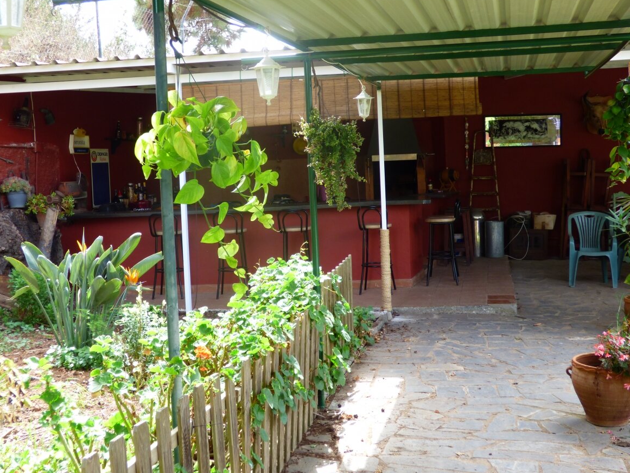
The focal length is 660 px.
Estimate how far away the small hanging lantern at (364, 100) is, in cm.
590.8
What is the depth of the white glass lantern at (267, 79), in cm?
441.4
